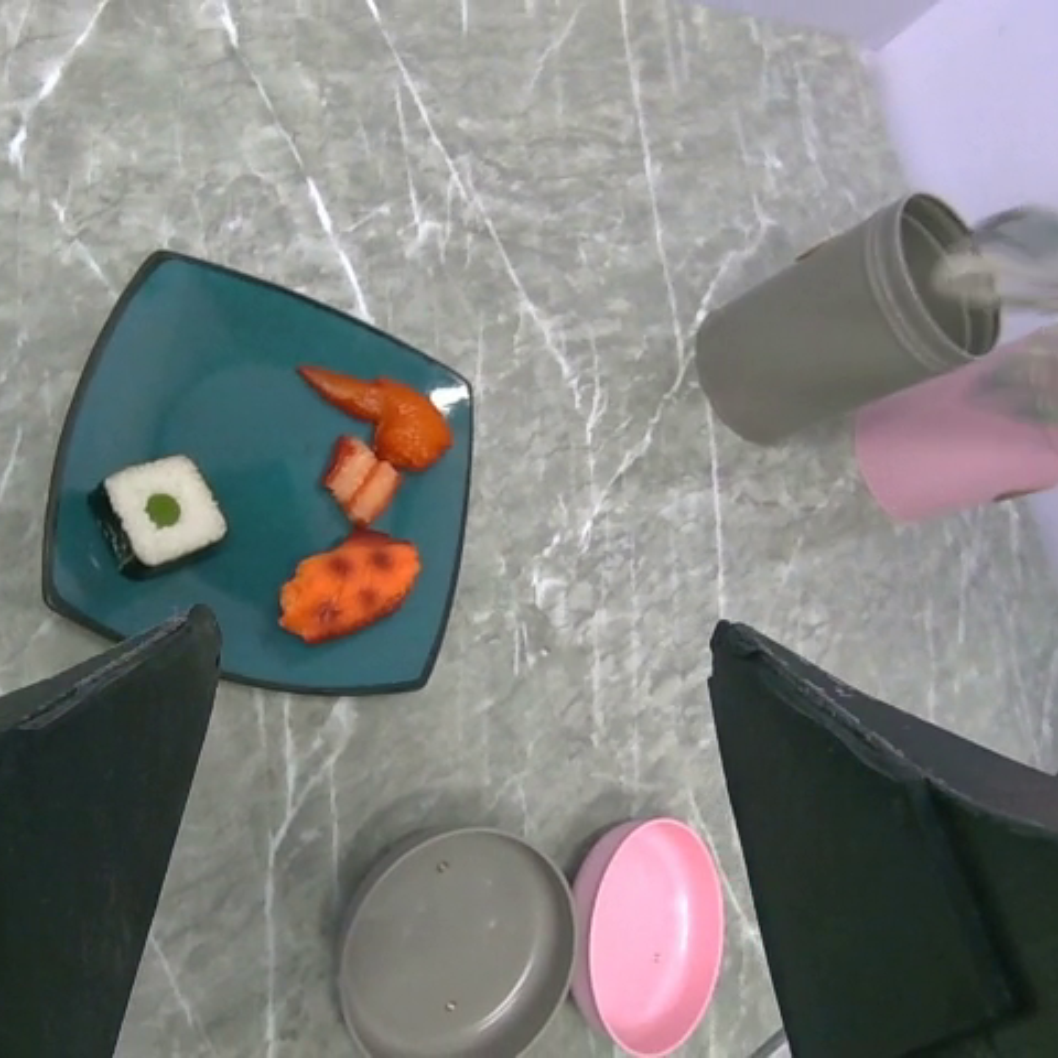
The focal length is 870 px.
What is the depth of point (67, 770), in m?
0.099
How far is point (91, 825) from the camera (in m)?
0.104
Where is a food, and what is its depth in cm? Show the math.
Position in the image: (358, 583)
Endpoints: (329, 551), (369, 625)
Size in the image = sqrt((369 - 329)**2 + (625 - 551)**2) = 84 px
Real size ~ 3.8 cm
Depth = focal length * real size / size in the image = 870 * 3.8 / 84 = 39.4 cm
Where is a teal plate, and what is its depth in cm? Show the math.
Position in the image: (201, 347)
Endpoints: (67, 420), (458, 550)
Size in the image = sqrt((458 - 67)**2 + (550 - 420)**2) = 412 px
Real size ~ 18.6 cm
Depth = focal length * real size / size in the image = 870 * 18.6 / 412 = 39.3 cm
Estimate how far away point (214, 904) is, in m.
0.355
